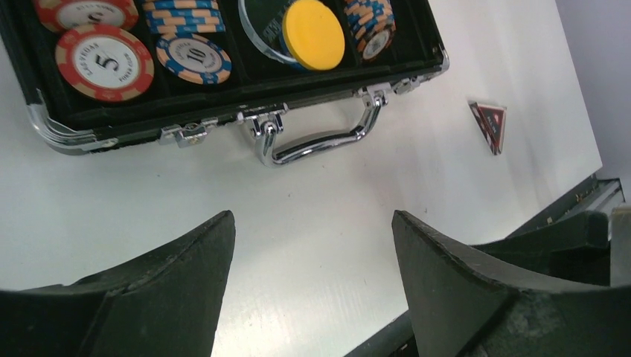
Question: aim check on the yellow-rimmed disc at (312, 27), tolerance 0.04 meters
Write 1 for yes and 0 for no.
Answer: 1

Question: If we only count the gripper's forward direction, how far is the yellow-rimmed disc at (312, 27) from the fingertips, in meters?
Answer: 0.138

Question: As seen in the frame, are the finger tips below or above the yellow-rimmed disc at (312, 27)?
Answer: below

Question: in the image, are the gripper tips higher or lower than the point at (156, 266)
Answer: higher

